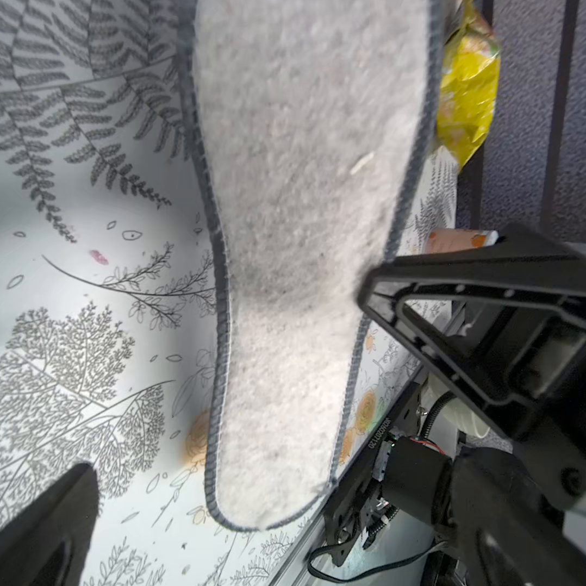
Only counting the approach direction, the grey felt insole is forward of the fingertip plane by 5 cm.
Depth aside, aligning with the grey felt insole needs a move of 1 cm right and 9 cm up.
